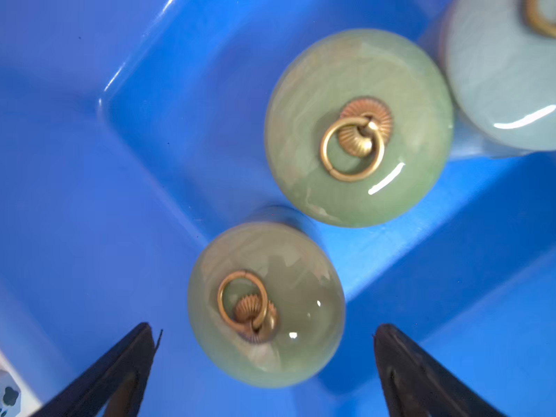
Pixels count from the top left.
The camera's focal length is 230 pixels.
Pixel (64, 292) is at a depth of 106mm.
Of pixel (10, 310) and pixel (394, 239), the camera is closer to pixel (10, 310).
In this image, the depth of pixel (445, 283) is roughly 193mm.
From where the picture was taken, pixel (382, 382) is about 95mm away.
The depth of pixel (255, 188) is 196mm.
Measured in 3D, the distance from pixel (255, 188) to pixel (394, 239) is 119mm.
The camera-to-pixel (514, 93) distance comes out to 92mm.
